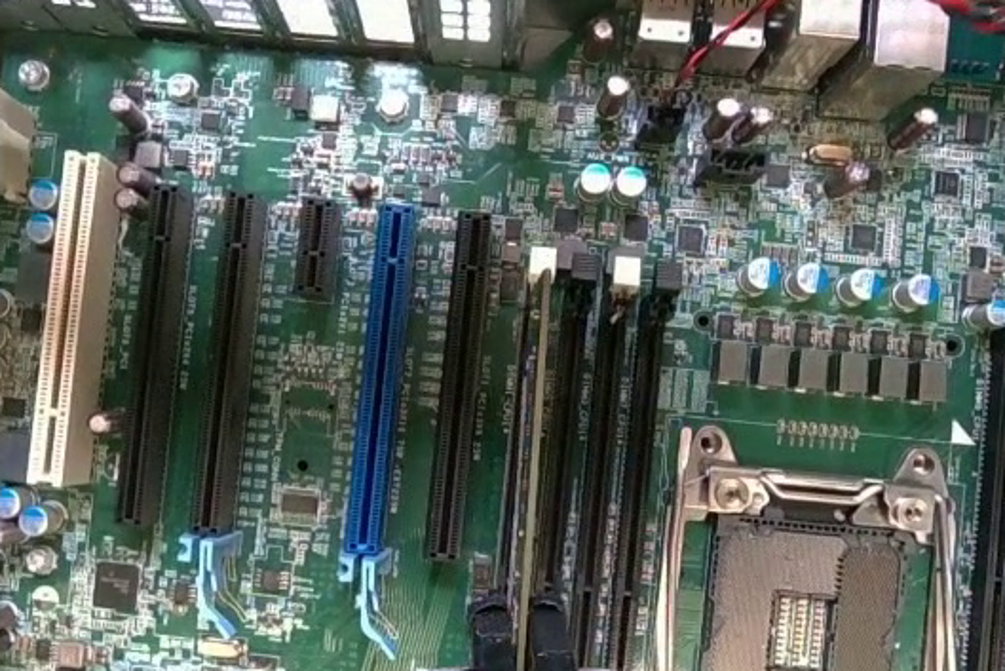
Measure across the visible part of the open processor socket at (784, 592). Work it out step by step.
Actual size: about 7.5 cm
Edge pixels: (662, 580), (953, 609)
Size in pixels = sqrt((953 - 662)^2 + (609 - 580)^2) = 292 px
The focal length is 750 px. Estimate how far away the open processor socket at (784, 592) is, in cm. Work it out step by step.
Depth = focal length * actual size / size in pixels = 750 * 7.5 / 292 = 19.3 cm
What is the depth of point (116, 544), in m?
0.20
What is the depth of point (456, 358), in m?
0.19
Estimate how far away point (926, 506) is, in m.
0.19
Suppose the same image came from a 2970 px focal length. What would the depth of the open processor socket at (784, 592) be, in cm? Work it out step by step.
Depth = focal length * actual size / size in pixels = 2970 * 7.5 / 292 = 76.3 cm
